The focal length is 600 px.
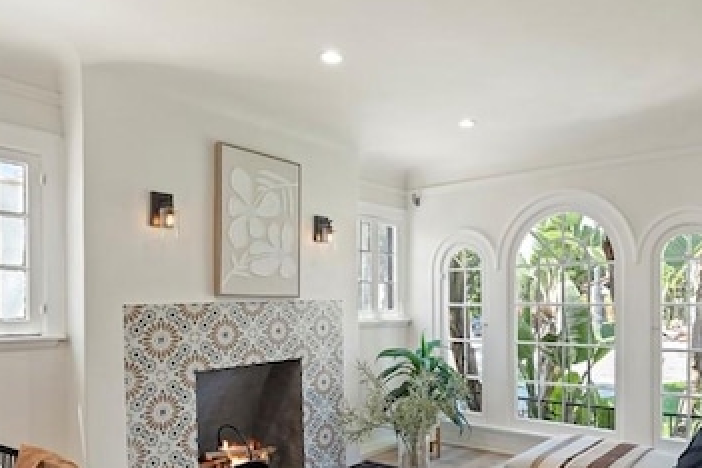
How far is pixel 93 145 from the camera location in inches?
134

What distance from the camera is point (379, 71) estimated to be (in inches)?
134

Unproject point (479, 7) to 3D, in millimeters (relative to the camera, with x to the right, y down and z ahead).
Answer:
(552, -946, 2622)

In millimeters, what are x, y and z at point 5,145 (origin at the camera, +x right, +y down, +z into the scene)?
(-1682, -415, 3291)

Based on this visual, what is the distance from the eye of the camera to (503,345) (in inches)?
194

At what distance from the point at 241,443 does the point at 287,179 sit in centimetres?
193

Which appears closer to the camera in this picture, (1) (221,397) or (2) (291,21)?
(2) (291,21)

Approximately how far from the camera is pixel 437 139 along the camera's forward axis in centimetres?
469

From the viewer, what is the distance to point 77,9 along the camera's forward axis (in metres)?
2.81

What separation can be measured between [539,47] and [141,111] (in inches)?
85.2

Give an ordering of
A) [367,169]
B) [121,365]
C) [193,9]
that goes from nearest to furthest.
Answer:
1. [193,9]
2. [121,365]
3. [367,169]

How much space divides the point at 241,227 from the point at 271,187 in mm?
382

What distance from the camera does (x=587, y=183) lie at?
4.55 m

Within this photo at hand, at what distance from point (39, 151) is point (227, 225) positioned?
40.7 inches

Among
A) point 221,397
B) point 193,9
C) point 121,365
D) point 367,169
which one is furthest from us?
point 367,169

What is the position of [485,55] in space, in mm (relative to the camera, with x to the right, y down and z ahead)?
(694, -898, 3124)

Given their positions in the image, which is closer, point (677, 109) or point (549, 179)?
point (677, 109)

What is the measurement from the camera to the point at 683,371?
3.98 metres

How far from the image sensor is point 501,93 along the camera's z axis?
3.68 meters

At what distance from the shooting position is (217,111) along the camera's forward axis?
3.95 m

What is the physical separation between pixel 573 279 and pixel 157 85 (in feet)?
10.5

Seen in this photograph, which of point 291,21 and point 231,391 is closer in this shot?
point 291,21

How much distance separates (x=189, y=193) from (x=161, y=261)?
17.7 inches
